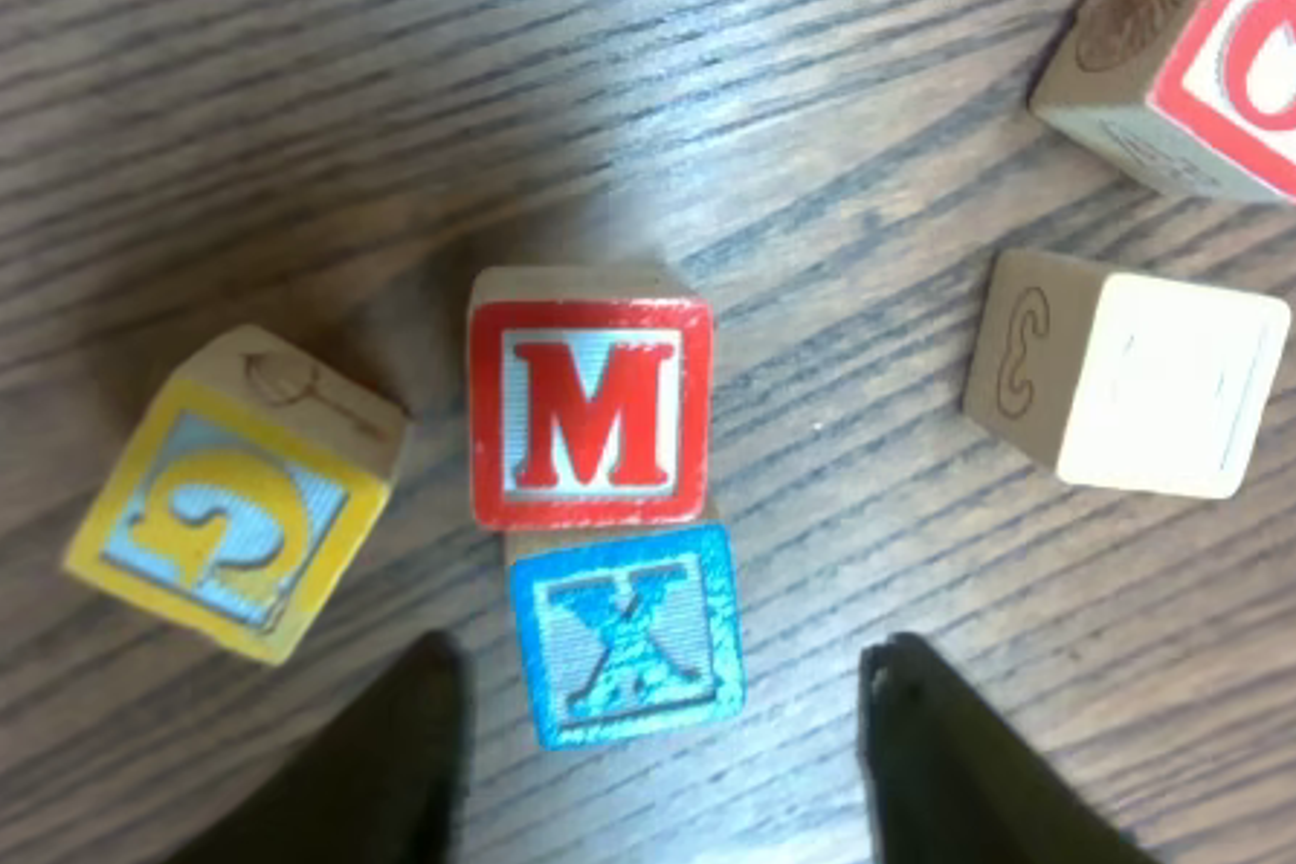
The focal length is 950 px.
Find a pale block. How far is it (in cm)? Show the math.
Location: (1129, 358)
Edges: (1103, 485), (1143, 278)
Apparent size = √((1143 − 1103)² + (485 − 278)²) = 211 px
True size ≈ 2.9 cm
Distance from the camera = focal length × true size ÷ apparent size = 950 × 2.9 ÷ 211 = 13.1 cm
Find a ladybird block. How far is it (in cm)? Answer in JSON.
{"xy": [1239, 42], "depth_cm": 12.0}
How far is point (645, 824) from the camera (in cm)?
16.9
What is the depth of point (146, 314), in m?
0.137
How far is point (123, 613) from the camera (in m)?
0.147
